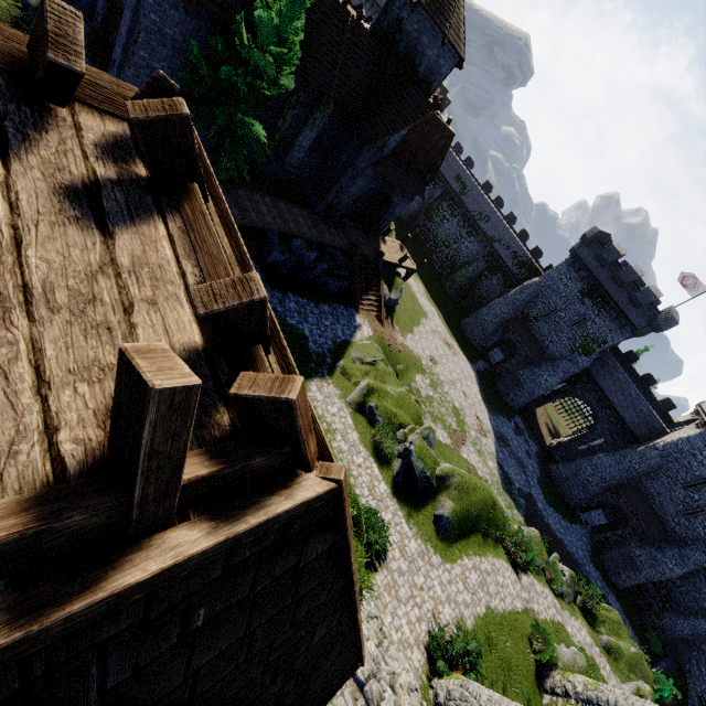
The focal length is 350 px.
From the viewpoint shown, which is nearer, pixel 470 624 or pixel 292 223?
pixel 470 624

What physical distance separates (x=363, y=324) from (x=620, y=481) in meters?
31.1

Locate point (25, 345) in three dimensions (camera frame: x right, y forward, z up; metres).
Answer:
(-1.20, 1.30, 0.03)

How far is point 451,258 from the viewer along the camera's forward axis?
48.9 meters

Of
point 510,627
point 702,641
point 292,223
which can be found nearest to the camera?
point 510,627

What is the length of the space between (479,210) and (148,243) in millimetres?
50412

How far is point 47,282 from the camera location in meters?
1.46

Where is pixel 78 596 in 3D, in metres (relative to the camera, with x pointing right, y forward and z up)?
(-0.78, 1.01, -0.69)

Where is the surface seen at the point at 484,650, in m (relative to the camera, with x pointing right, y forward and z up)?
(5.63, 15.08, -12.70)

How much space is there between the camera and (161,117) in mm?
1859

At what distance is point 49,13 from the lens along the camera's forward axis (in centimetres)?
165

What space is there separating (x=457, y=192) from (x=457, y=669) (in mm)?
48924

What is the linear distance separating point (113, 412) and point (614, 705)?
22.9m

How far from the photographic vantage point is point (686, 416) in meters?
38.1

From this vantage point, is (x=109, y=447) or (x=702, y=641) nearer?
(x=109, y=447)

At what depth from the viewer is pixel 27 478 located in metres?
1.11

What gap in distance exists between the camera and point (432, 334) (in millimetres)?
36500

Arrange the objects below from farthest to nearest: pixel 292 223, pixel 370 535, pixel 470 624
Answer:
pixel 292 223, pixel 470 624, pixel 370 535

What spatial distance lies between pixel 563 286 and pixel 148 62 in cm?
3891

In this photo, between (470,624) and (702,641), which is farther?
(702,641)

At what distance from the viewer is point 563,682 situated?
16250 millimetres

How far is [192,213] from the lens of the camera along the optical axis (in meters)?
2.16

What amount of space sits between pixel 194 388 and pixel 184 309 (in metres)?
0.90
